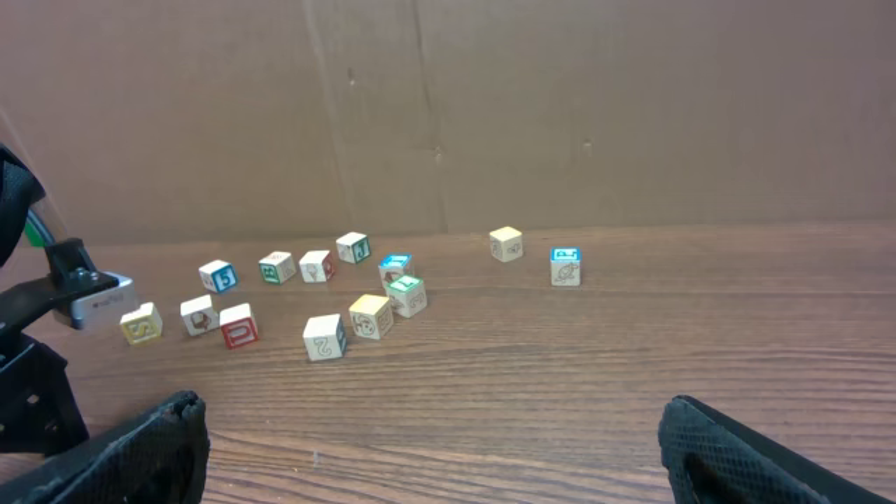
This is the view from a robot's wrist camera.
(1) Which side of the fingers is the pale cube at pixel (x=371, y=308) on, and how far over (cm)? Format: JSON Use signs: + is right.
Solution: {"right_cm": -7.2}
(2) Give the along-axis distance from the fingertip plane to the white cube at pixel (x=325, y=331). (in cm) Format: JSON
Solution: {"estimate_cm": 27.4}
(3) what is distance of the red-edged cube at pixel (x=238, y=321) to the camera
(in cm) Format: JSON
Solution: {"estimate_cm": 45.4}
